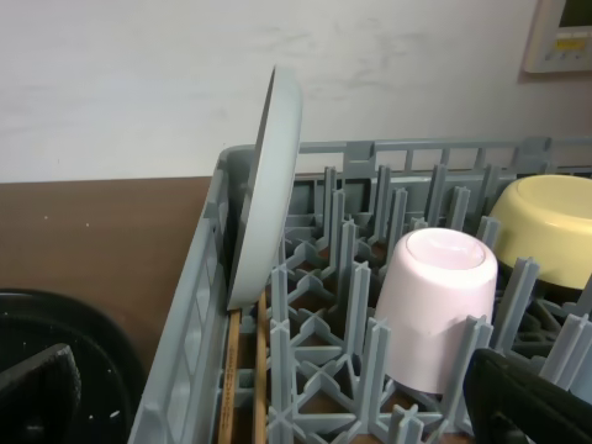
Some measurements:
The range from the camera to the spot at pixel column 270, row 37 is 53.7 cm.
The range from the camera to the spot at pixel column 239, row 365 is 28.5 cm.
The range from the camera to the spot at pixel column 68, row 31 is 51.4 cm.
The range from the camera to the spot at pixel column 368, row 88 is 58.0 cm.
